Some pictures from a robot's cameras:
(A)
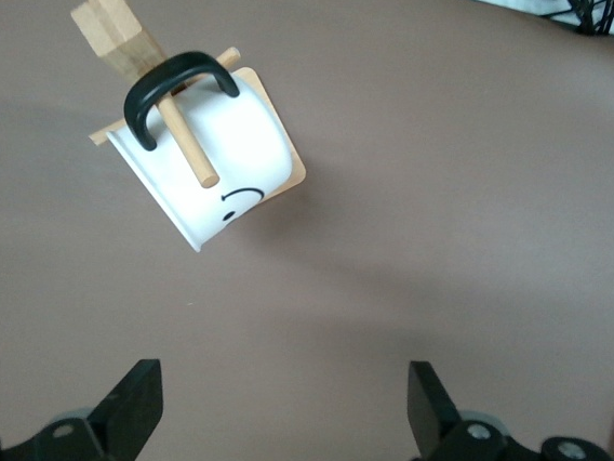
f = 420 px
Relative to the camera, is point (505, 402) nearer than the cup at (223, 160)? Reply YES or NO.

NO

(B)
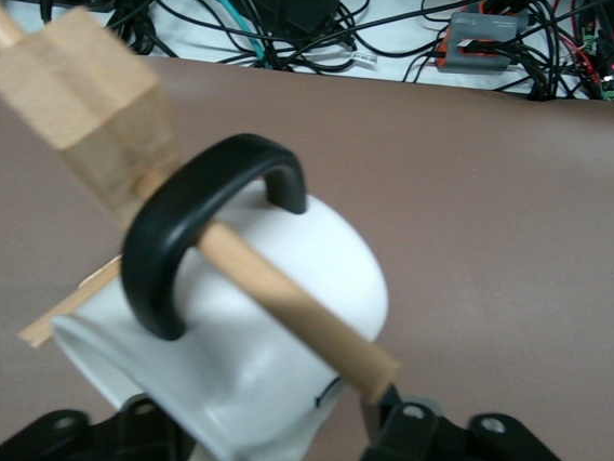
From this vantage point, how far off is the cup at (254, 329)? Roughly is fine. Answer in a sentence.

Along the camera's viewing axis, the cup at (254, 329) is 111 mm out.

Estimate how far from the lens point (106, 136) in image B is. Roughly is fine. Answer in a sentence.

The camera sees point (106, 136) in image B at a depth of 84 mm.

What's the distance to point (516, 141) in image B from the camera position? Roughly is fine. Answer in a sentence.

From where the picture was taken, point (516, 141) in image B is about 527 mm away.

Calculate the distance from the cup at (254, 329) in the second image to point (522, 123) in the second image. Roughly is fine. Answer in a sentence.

The Euclidean distance from the cup at (254, 329) in the second image to point (522, 123) in the second image measures 542 mm.

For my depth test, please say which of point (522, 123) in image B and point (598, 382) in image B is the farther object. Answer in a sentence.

When point (522, 123) in image B and point (598, 382) in image B are compared by camera distance, the farther is point (522, 123) in image B.

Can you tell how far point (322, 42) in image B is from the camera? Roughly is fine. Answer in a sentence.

In camera coordinates, point (322, 42) in image B has a depth of 501 mm.

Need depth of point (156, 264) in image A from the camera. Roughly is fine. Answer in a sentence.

Point (156, 264) in image A has a depth from the camera of 536 mm.

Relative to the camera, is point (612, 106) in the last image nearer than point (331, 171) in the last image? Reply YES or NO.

NO

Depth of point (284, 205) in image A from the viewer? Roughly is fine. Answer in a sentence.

The range from the camera to point (284, 205) in image A is 539 mm.

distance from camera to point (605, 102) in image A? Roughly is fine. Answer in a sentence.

The range from the camera to point (605, 102) in image A is 548 mm.

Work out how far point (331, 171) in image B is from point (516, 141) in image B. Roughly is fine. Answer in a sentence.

The distance of point (331, 171) in image B from point (516, 141) in image B is about 251 mm.

